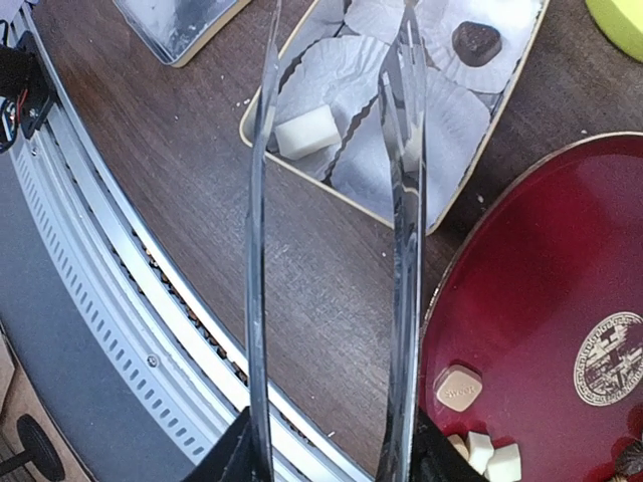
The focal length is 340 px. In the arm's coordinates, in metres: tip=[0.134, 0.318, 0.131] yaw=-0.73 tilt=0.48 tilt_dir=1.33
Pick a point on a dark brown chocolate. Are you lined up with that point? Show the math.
Dark brown chocolate: at (476, 40)
Going straight down, the gripper lands at: (376, 324)
Offset right in the picture ~ 0.071 m
Offset up in the picture ~ 0.173 m
Picture right, in the arm's axes = (cos(yaw), sin(yaw)) = (cos(-0.73), sin(-0.73)) = (0.745, -0.667)
Picture up, in the arm's axes = (-sin(yaw), cos(yaw)) = (0.667, 0.745)
Move = offset right * picture right + offset up * picture up = 0.071 * (0.745, -0.667) + 0.173 * (0.667, 0.745) = (0.168, 0.082) m
New position = tip + move = (0.134, 0.318) + (0.168, 0.082) = (0.302, 0.400) m
Length of the move = sqrt(0.168**2 + 0.082**2) = 0.187 m
Lined up (within 0.02 m)? 0.187 >= 0.02, so no
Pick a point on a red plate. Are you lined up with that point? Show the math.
Red plate: at (550, 265)
Going straight down, the gripper lands at: (376, 324)
Offset right in the picture ~ 0.110 m
Offset up in the picture ~ 0.036 m
Picture right, in the arm's axes = (cos(yaw), sin(yaw)) = (cos(-0.73), sin(-0.73)) = (0.745, -0.667)
Picture up, in the arm's axes = (-sin(yaw), cos(yaw)) = (0.667, 0.745)
Move = offset right * picture right + offset up * picture up = 0.110 * (0.745, -0.667) + 0.036 * (0.667, 0.745) = (0.106, -0.047) m
New position = tip + move = (0.134, 0.318) + (0.106, -0.047) = (0.240, 0.271) m
Length of the move = sqrt(0.106**2 + (-0.047)**2) = 0.116 m
Lined up (within 0.02 m)? 0.116 >= 0.02, so no
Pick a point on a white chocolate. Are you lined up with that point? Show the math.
White chocolate: at (308, 133)
Going straight down, the gripper lands at: (376, 324)
Offset right in the picture ~ -0.035 m
Offset up in the picture ~ 0.117 m
Picture right, in the arm's axes = (cos(yaw), sin(yaw)) = (cos(-0.73), sin(-0.73)) = (0.745, -0.667)
Picture up, in the arm's axes = (-sin(yaw), cos(yaw)) = (0.667, 0.745)
Move = offset right * picture right + offset up * picture up = -0.035 * (0.745, -0.667) + 0.117 * (0.667, 0.745) = (0.052, 0.111) m
New position = tip + move = (0.134, 0.318) + (0.052, 0.111) = (0.186, 0.429) m
Length of the move = sqrt(0.052**2 + 0.111**2) = 0.123 m
Lined up (within 0.02 m)? 0.123 >= 0.02, so no
